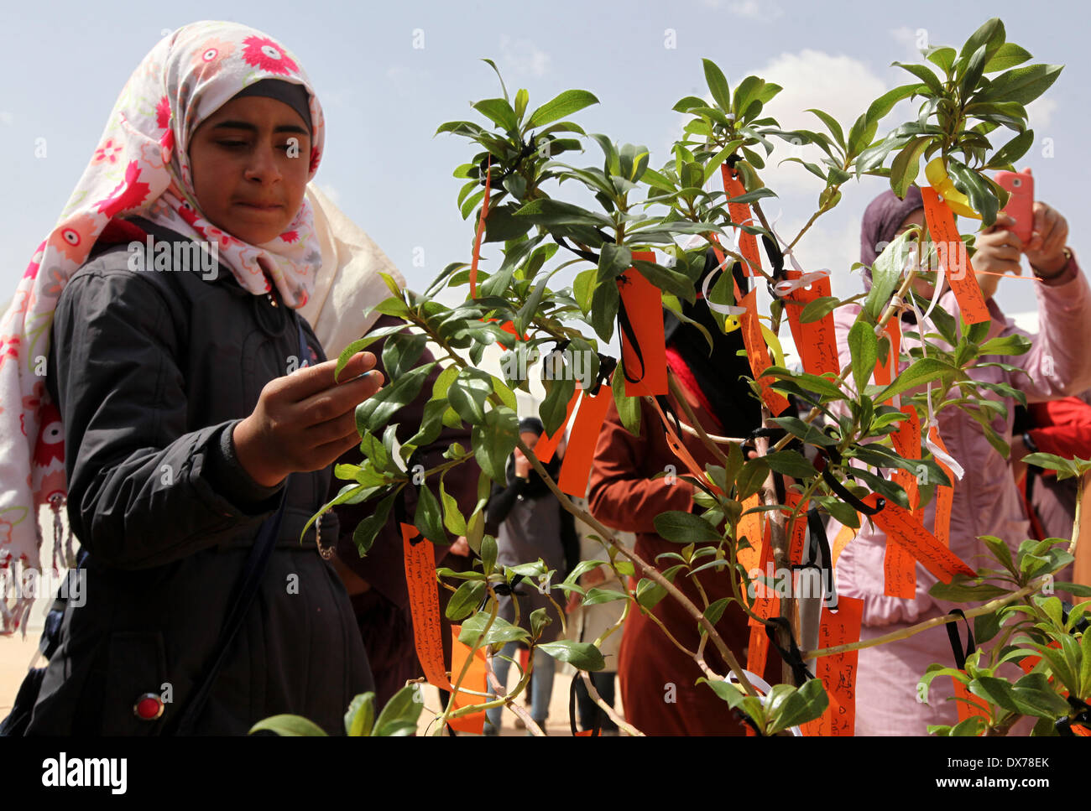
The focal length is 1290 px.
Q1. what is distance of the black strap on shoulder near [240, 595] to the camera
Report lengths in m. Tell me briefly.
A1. It's about 1.65 m away.

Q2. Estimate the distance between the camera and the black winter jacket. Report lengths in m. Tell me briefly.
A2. About 1.49 m.

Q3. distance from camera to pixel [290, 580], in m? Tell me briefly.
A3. Estimated at 1.71 m.

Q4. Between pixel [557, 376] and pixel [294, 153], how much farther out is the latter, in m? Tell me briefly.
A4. About 0.66 m.

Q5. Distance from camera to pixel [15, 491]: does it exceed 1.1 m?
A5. Yes

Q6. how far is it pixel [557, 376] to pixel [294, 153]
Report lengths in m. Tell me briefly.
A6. About 0.83 m apart.

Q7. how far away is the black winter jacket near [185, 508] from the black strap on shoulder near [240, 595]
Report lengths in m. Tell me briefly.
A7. It's about 0.20 m.

